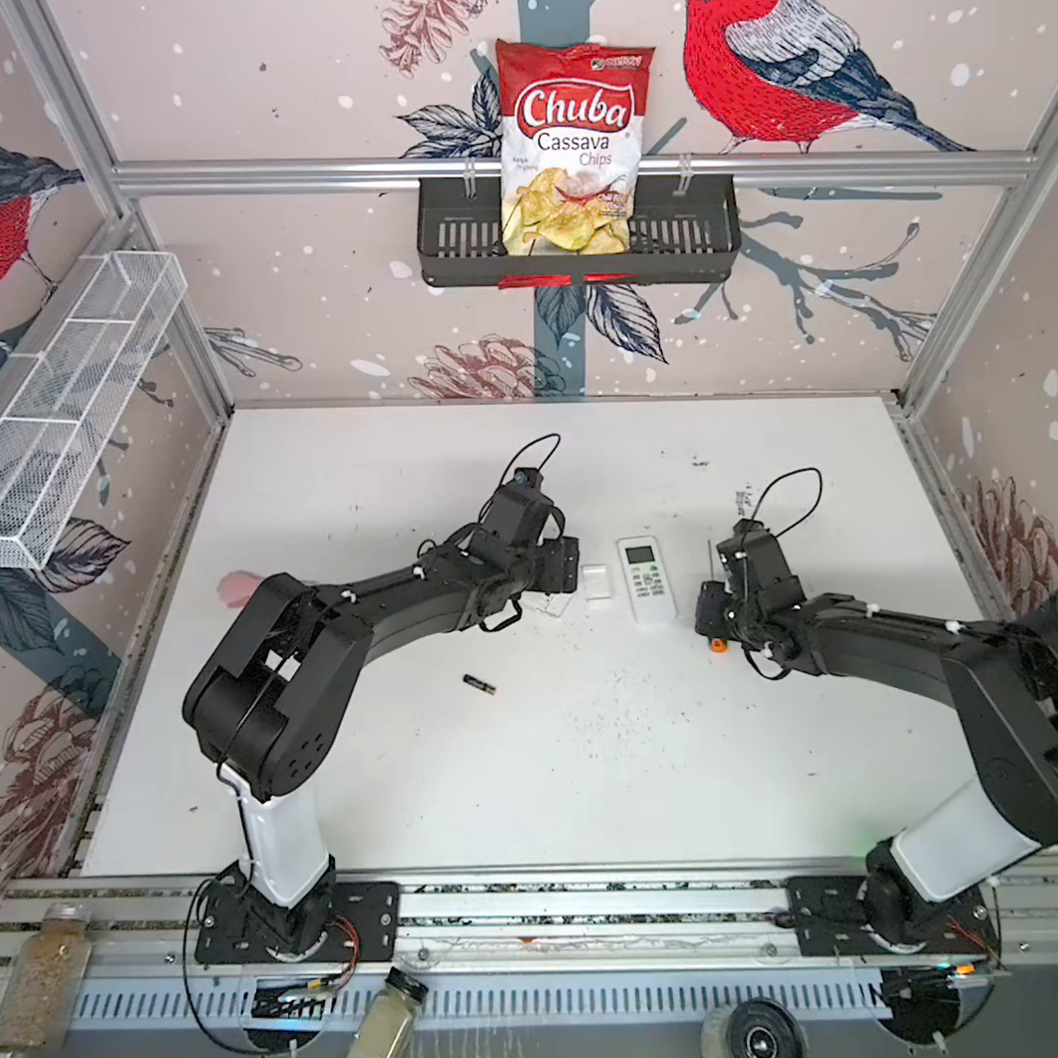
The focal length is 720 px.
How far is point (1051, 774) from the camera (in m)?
0.456
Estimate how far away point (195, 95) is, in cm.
89.8
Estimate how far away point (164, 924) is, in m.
0.755
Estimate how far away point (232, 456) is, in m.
1.201
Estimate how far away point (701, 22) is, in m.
0.847
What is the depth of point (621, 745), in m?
0.866
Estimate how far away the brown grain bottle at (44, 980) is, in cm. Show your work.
Real span ≈ 6.7 cm
Edges: (9, 969), (79, 992)
Span in pixels = √((79 − 9)² + (992 − 969)²) = 74 px
Distance = focal length × real span ÷ span in pixels = 720 × 6.7 ÷ 74 = 65.2 cm
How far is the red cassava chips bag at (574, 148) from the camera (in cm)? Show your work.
Real span ≈ 17.2 cm
Edges: (503, 148), (646, 148)
Span in pixels = 646 − 503 = 143 px
Distance = focal length × real span ÷ span in pixels = 720 × 17.2 ÷ 143 = 86.6 cm
